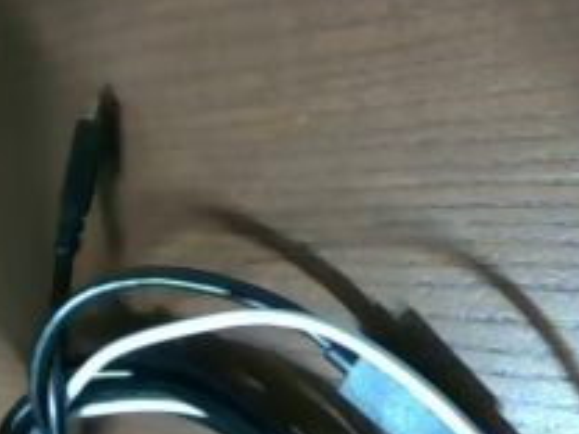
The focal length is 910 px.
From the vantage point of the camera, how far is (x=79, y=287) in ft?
0.70

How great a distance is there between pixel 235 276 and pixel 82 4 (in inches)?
2.93

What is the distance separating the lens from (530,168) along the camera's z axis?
159mm

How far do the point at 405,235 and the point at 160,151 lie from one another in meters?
0.06

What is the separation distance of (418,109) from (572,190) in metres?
0.03

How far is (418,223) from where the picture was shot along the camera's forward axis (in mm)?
173

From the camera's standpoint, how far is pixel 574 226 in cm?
15.5

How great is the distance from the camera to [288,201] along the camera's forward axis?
7.47 inches

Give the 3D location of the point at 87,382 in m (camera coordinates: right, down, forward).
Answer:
(-0.048, 0.040, 0.216)

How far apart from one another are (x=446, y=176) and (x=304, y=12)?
0.04 meters

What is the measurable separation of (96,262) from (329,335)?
0.07 metres

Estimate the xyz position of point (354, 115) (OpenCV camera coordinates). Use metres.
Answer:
(0.013, -0.019, 0.178)

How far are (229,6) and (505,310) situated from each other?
0.08 m

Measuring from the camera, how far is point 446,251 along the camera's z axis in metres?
0.17

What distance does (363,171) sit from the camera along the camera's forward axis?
0.18 m

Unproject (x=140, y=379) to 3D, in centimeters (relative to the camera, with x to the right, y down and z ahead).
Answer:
(-3.4, 3.8, 20.9)

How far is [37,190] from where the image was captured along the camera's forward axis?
235 millimetres

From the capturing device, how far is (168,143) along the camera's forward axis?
20.7 cm
